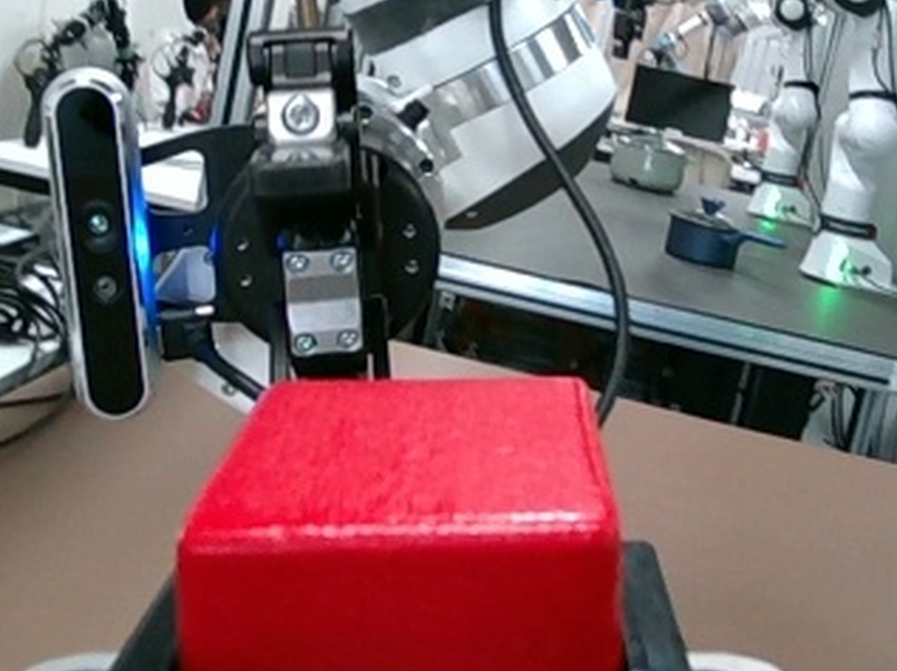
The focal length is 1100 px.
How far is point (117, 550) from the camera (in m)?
0.716
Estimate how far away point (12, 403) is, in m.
0.908
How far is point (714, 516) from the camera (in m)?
0.975
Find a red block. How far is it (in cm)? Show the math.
Pixel: (400, 556)
Opposite edges: (180, 623), (619, 612)
Span in the image = √((619 − 180)² + (623 − 612)²) = 439 px
Real span ≈ 4.8 cm
Distance = focal length × real span / span in the image = 1100 × 4.8 / 439 = 12.0 cm
